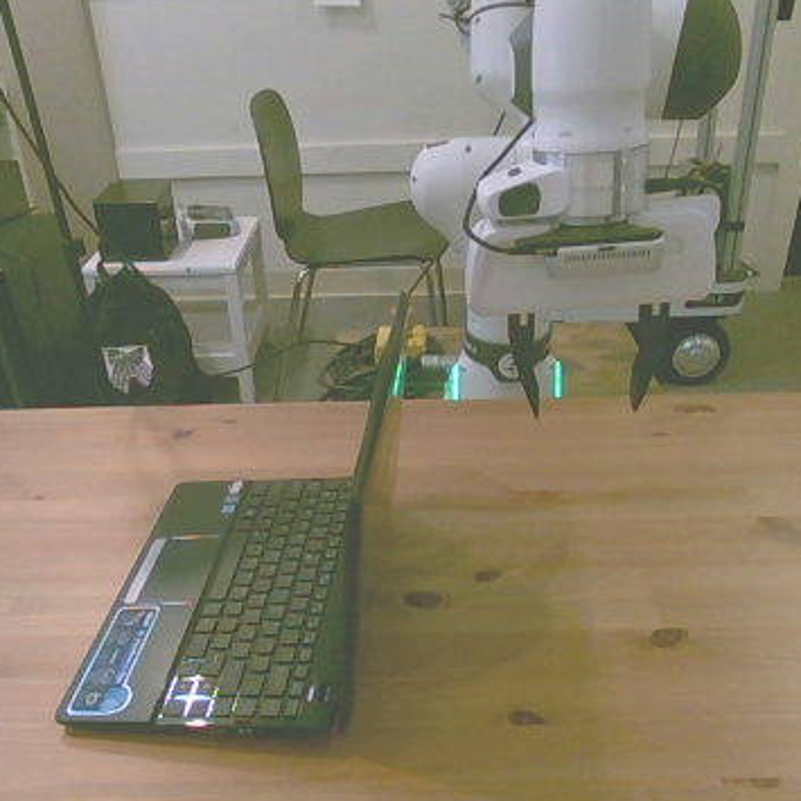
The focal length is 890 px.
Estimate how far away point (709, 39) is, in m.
0.671
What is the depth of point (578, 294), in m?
0.709
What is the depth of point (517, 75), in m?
0.683
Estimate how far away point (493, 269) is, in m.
0.701
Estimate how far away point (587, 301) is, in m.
0.712
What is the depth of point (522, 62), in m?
0.674
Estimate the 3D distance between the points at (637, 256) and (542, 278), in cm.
7.5
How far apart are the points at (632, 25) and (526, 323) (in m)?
0.228
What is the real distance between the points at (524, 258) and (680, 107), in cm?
17.6
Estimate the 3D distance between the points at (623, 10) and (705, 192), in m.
0.158
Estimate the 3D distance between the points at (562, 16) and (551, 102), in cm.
5.6
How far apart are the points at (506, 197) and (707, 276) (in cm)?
17.6
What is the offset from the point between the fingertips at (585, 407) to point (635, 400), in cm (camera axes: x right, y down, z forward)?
3.9, -0.5, -1.6
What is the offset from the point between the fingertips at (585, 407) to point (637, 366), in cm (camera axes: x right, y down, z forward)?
3.7, -3.2, -3.1
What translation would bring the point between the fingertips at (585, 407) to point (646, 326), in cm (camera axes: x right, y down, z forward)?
3.9, -6.3, -4.8
